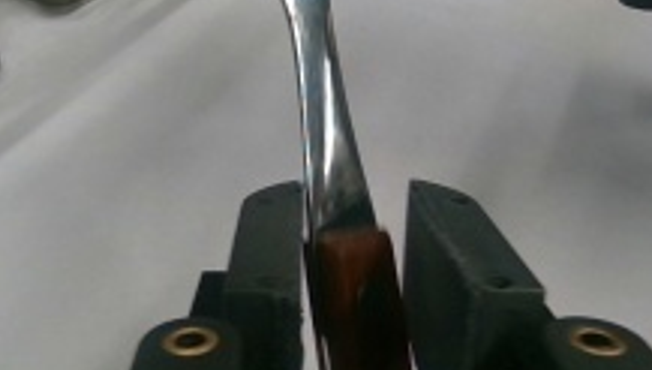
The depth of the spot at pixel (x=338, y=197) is 9.7 centimeters.
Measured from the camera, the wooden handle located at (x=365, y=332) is 8.5 centimeters away.
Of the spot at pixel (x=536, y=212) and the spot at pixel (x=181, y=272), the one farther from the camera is the spot at pixel (x=536, y=212).
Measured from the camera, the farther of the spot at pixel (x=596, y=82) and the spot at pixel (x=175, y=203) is the spot at pixel (x=596, y=82).
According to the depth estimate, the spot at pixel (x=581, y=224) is 23.6 centimeters from the camera.
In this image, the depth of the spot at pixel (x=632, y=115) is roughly 28.5 centimeters.
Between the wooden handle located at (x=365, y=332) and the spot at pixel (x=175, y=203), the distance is 13.7 centimeters.
